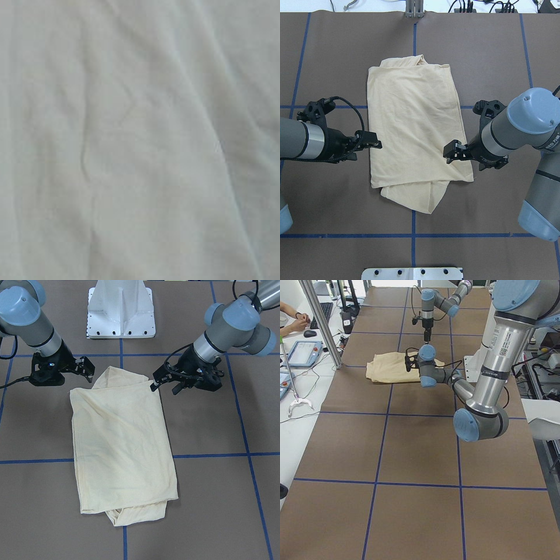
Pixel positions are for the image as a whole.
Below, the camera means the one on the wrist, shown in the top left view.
Point (277, 101) — depth? 40.0 cm
Depth to the shirt lengthwise at pixel (114, 180), please. 30.3 cm
Is it point (252, 114) or point (75, 224) that's closer to the camera? point (75, 224)
Camera distance of point (66, 134)? 28.8 cm
What's the distance from my viewpoint to point (279, 262)? 39.5 cm
Camera distance of point (201, 273)? 34.2 cm
distance camera point (178, 210) 32.9 cm
